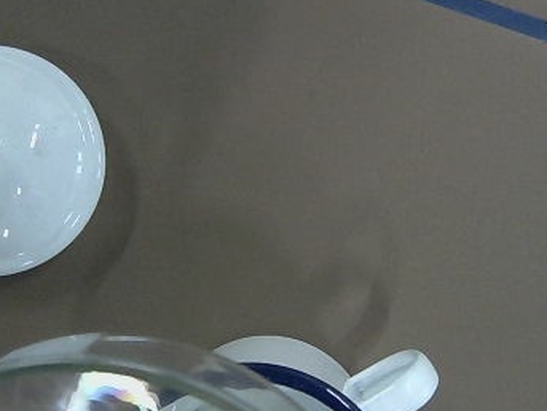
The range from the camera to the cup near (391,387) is 28.6 cm.
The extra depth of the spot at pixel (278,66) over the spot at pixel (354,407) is 9.9 cm.
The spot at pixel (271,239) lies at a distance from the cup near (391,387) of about 10.3 cm.
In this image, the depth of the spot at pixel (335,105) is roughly 35.7 cm.
